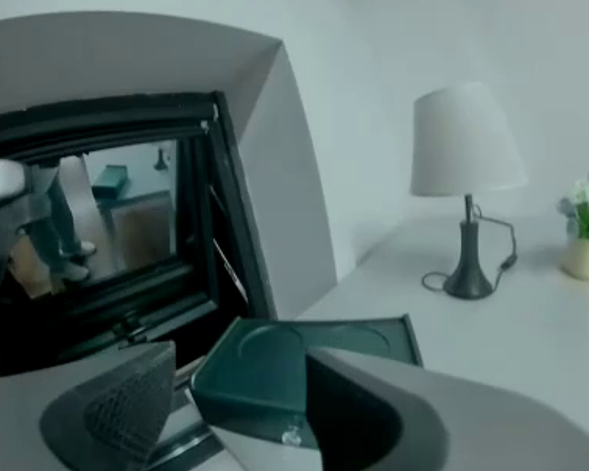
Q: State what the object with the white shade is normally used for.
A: It is normally used to light up a room or the area around it.
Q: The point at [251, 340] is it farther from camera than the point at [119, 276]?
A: No.
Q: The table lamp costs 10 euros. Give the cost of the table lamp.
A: The table lamp costs 10 euros.
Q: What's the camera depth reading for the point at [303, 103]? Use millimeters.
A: 496 millimeters, roughly.
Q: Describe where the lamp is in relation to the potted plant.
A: The lamp is to the left of the potted plant, on the same white surface.
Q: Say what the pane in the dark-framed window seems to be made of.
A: Reflective glass
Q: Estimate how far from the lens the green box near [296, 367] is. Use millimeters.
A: The camera is 244 millimeters from the green box near [296, 367].
